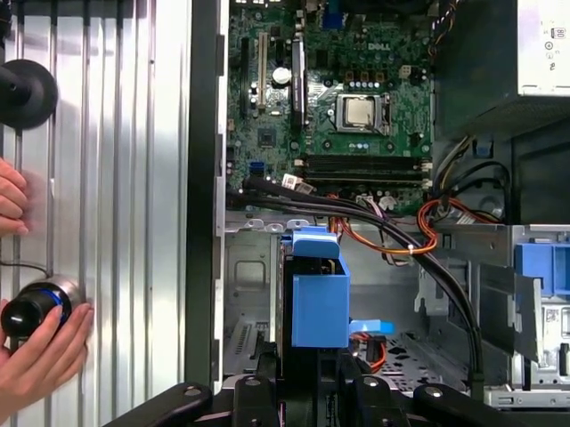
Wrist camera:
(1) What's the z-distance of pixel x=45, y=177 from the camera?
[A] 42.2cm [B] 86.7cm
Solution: A
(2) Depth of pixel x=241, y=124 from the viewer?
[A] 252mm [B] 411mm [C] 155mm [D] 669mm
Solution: B
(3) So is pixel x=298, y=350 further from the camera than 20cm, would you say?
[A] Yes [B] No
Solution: B
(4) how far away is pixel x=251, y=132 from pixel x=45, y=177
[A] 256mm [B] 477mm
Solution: A
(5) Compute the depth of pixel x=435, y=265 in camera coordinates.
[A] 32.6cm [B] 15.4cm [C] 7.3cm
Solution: A
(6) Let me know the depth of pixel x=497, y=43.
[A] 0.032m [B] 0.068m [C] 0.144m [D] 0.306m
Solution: D
